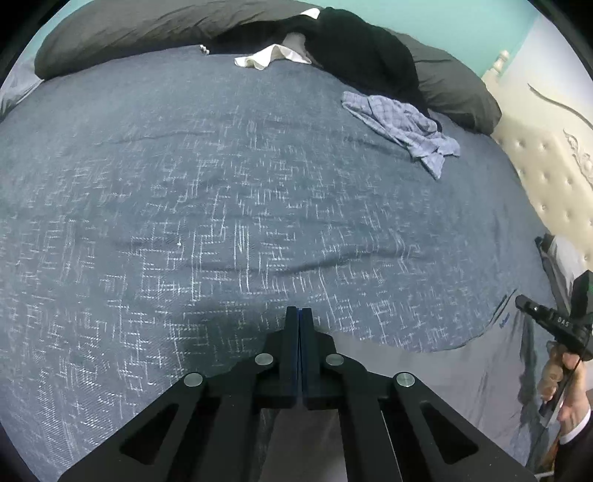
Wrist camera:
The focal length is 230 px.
**Which lies at a shorter distance from the camera: the blue bedspread at pixel column 222, row 193 or the crumpled checked shirt at pixel column 404, row 128?**
The blue bedspread is closer.

**Which lies at a shorter distance from the camera: pixel column 469, row 346 or the grey garment at pixel column 426, row 367?**
The grey garment at pixel column 426, row 367 is closer.

**Which lies at a shorter distance from the camera: pixel column 463, row 274 or pixel column 181, row 160?**
Pixel column 181, row 160 is closer.

**Which lies at a shorter distance from the camera: pixel column 371, row 192 or pixel column 154, row 220?**
Pixel column 154, row 220 is closer.

**Which lies at a shorter distance from the camera: pixel column 425, row 223 or pixel column 134, row 354?**
Pixel column 134, row 354 is closer.

